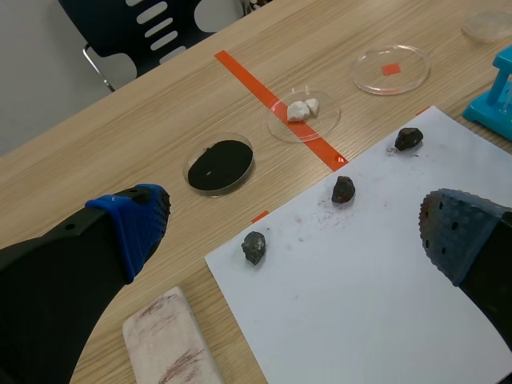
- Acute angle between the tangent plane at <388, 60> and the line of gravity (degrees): 90
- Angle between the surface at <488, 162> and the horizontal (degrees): 0
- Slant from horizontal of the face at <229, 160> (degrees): 2
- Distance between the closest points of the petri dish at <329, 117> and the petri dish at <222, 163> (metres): 0.031
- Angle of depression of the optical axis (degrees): 53
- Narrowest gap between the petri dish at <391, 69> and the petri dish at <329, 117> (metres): 0.037
